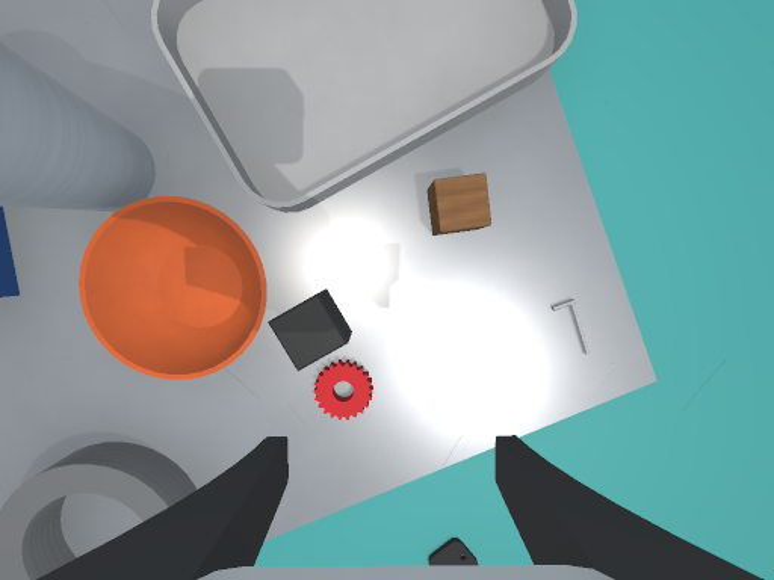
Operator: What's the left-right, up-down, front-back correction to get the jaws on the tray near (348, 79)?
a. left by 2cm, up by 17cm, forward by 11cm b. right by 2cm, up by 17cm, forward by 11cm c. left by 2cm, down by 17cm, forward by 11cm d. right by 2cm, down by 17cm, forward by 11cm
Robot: a
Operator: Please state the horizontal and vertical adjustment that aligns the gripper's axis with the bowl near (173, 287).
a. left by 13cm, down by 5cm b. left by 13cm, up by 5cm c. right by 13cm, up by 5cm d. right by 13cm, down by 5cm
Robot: b
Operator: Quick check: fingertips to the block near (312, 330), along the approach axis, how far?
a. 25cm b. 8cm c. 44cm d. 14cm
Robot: b
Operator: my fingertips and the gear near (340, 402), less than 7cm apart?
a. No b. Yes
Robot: a
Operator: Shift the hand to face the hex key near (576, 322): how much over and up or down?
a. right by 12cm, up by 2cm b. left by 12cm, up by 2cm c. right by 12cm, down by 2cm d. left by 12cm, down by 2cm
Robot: a
